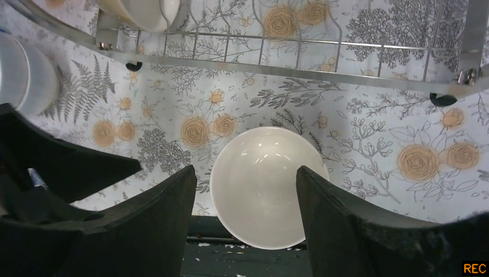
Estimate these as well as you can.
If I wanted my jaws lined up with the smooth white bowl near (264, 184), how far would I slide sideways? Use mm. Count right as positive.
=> 23
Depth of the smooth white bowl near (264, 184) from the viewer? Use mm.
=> 302
